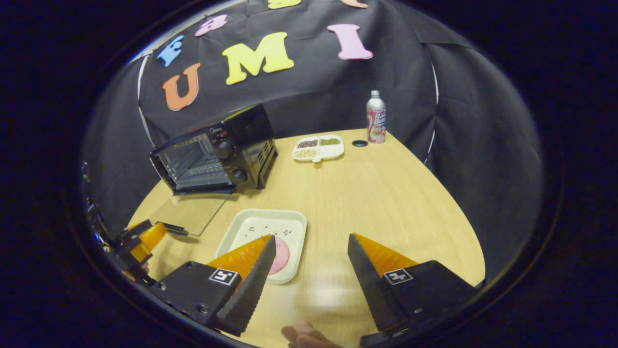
Q: Less than 50 centimeters from the camera: is that where the oven located at (217, 154) is? Answer yes or no.
A: yes
Q: From the camera's point of view, how much farther is the bottle located at (375, 117) than the food located at (281, 256)?
A: 21.1 centimeters
Q: Depth reading at the point at (336, 206)?
A: 28.6 centimeters
